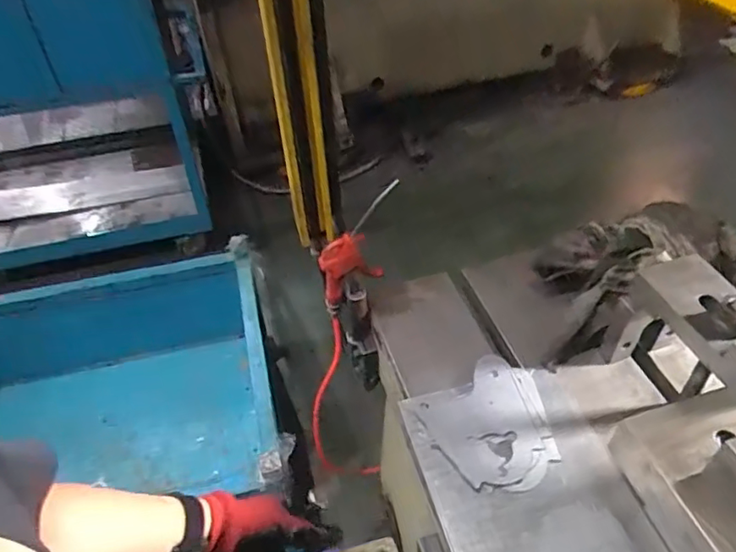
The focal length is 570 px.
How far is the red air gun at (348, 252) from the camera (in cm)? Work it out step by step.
Endpoints: (399, 180), (326, 299)
Physical size ≈ 19.0 cm
Apparent size = √((399 − 326)² + (299 − 180)²) = 140 px
Depth = focal length × physical size / apparent size = 570 × 19.0 / 140 = 77.4 cm
